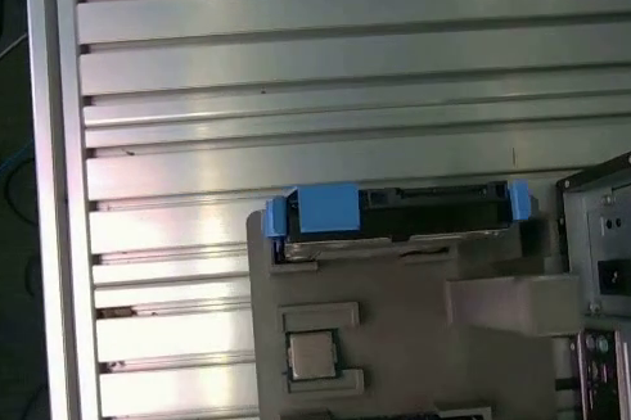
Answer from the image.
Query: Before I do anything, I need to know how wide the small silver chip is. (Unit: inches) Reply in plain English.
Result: Probably around 1.2 inches.
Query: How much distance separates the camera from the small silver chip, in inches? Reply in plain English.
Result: Close to 14.1 inches.
